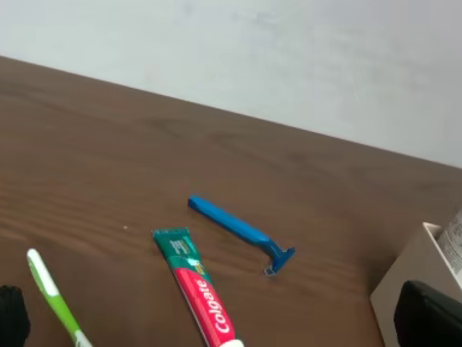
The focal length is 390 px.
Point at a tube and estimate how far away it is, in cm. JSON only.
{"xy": [173, 238], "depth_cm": 33.4}
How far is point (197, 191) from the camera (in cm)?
42.2
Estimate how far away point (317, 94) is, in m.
0.60
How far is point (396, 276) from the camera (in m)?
0.31
